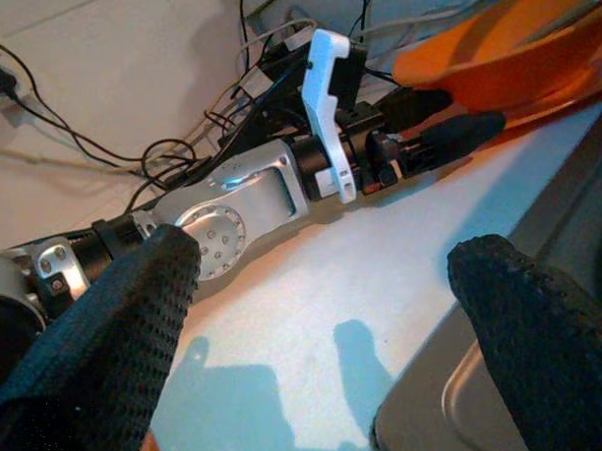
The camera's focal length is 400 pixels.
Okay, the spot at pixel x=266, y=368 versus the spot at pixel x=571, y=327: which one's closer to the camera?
The spot at pixel x=571, y=327.
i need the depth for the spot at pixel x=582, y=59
26.0 centimeters.
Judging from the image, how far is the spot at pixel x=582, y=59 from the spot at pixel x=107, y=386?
32.6 centimeters.
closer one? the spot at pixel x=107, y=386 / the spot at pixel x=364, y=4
The spot at pixel x=107, y=386.
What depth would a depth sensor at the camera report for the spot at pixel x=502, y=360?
8.0 centimeters.
